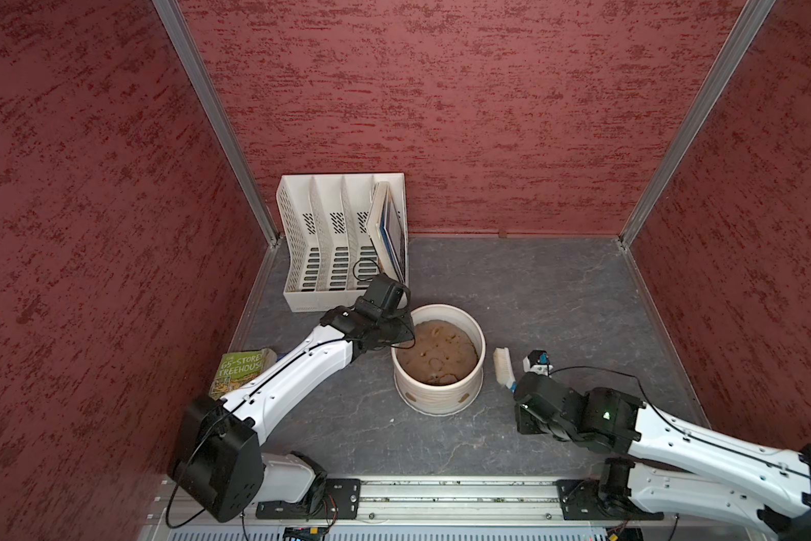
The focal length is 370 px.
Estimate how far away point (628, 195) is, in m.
1.150
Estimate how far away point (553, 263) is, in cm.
117.0
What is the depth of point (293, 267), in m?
1.061
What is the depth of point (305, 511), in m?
0.678
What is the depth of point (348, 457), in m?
0.810
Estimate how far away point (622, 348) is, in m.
0.988
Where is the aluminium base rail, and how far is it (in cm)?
(384, 502), 76.6 cm
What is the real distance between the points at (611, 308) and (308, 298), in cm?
85.2
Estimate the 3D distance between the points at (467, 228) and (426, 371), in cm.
58.5
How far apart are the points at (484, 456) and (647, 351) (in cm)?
52.1
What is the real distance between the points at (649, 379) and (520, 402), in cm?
54.1
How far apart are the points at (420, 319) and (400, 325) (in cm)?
13.6
